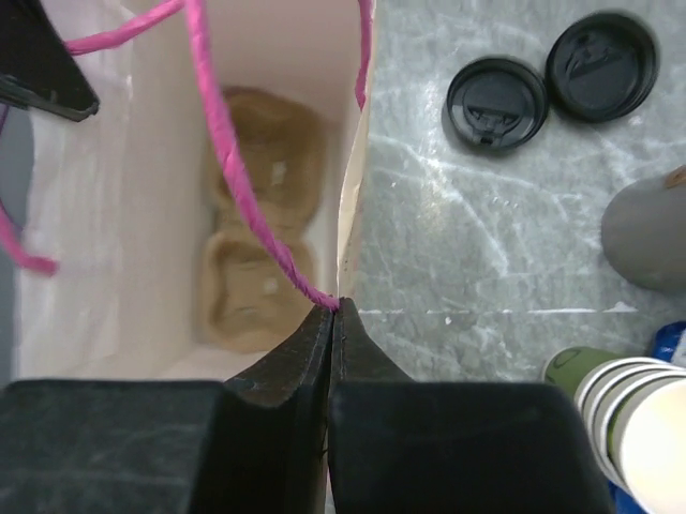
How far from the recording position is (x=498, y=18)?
40.5 centimetres

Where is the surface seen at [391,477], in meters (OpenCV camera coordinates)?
(0.003, 0.016, 0.030)

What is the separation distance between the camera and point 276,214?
0.38m

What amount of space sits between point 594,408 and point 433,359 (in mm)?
156

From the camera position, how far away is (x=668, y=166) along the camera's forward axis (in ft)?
1.28

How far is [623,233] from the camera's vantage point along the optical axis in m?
0.36

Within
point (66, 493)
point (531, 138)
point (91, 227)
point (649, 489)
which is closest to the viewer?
point (66, 493)

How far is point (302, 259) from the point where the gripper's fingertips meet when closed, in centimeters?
23.3

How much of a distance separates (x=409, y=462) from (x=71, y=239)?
186 mm

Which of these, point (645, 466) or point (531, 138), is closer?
point (645, 466)

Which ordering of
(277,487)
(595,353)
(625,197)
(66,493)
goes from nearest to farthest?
(66,493)
(277,487)
(595,353)
(625,197)

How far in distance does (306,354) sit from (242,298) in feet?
0.84

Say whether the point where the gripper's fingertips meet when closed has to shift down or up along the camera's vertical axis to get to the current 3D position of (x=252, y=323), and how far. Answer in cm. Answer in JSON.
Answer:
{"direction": "down", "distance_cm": 3.7}

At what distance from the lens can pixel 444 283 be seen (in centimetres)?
40.9

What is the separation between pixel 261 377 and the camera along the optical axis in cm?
8.0

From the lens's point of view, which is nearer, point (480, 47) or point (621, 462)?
point (621, 462)

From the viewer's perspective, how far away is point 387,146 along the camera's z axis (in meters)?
0.41

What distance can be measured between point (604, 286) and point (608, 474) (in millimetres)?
184

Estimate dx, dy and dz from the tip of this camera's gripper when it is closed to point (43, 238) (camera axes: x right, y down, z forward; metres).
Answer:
(-0.111, -0.025, 0.008)

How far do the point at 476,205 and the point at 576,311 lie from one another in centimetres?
13.8

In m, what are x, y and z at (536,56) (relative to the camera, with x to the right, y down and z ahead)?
(0.178, -0.191, 0.402)

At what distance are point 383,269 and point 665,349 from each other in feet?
0.81

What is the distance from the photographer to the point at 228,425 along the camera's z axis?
35mm

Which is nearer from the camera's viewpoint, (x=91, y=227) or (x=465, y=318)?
(x=91, y=227)

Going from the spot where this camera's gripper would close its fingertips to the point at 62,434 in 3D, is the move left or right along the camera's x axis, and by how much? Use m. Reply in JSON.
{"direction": "left", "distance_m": 0.017}

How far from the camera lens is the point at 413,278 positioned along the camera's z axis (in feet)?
1.35

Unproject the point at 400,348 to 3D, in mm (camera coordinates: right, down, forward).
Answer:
(48, 92, 413)
